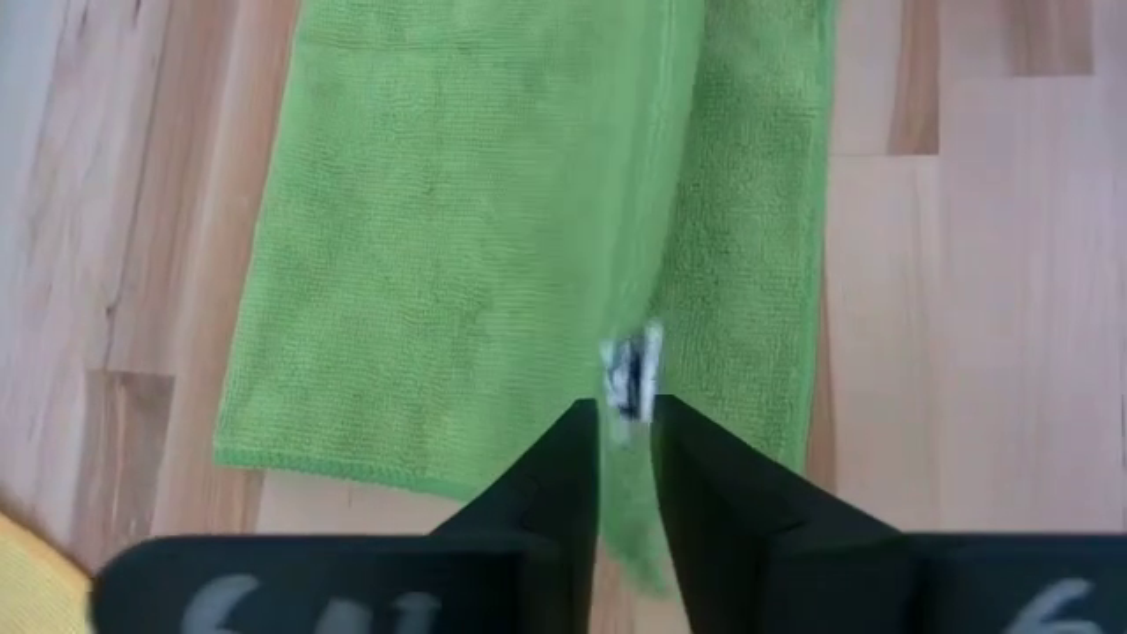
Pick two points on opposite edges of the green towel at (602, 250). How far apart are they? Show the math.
Real size ~ 20.4 cm
Opposite edges: (254, 250), (819, 250)
Apparent size = 819 - 254 = 565 px
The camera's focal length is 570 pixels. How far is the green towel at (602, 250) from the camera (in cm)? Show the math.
Distance = focal length * real size / apparent size = 570 * 20.4 / 565 = 20.6 cm
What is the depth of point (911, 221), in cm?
17.9
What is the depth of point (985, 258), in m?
0.174
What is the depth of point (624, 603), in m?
0.176
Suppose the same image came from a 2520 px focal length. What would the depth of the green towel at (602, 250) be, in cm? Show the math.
Distance = focal length * real size / apparent size = 2520 * 20.4 / 565 = 91.0 cm
